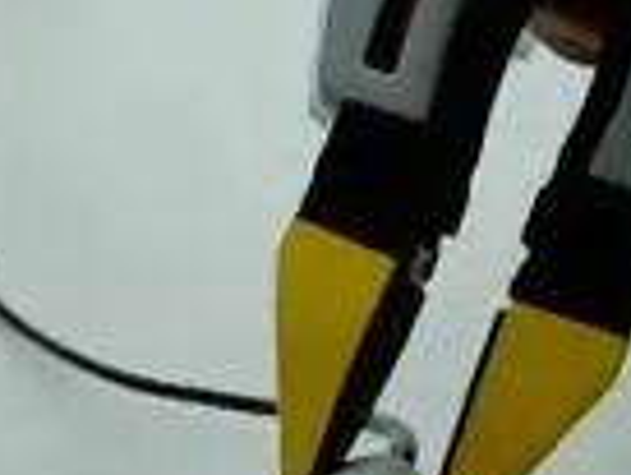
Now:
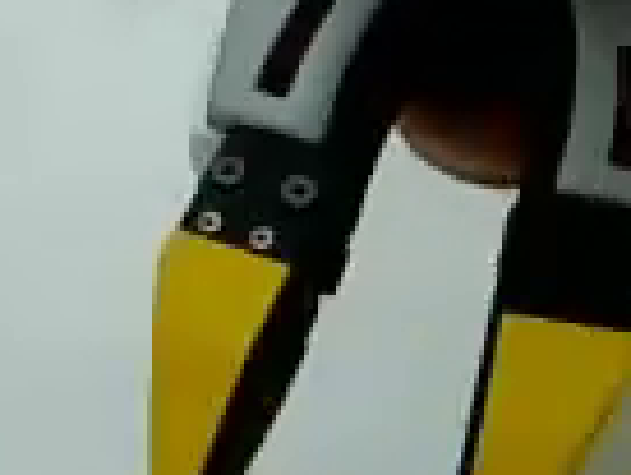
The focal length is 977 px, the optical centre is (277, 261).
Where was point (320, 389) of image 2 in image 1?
hidden
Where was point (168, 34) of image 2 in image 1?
hidden
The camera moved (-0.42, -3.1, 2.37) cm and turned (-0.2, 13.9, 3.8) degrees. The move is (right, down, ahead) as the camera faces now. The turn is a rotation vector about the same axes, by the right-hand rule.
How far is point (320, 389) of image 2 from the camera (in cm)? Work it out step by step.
In image 1: hidden, so can't triangulate
Depth by eye ≈ 51.5 cm
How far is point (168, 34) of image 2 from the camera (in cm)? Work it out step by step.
In image 1: hidden, so can't triangulate
Depth by eye ≈ 108.1 cm
